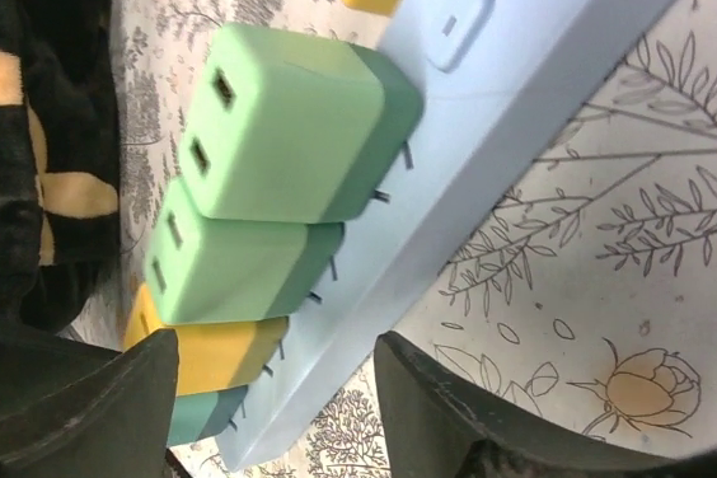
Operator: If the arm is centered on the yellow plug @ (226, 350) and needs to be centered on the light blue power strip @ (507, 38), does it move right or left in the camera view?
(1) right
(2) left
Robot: (1)
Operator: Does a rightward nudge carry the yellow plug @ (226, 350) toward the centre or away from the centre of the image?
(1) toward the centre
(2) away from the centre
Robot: (1)
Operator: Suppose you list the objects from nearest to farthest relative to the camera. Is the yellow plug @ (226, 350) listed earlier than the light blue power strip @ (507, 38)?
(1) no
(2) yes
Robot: (1)
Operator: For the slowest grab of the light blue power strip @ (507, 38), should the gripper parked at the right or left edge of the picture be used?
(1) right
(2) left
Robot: (2)
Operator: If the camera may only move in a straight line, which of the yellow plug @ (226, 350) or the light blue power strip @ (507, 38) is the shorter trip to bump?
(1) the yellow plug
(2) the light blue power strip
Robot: (2)
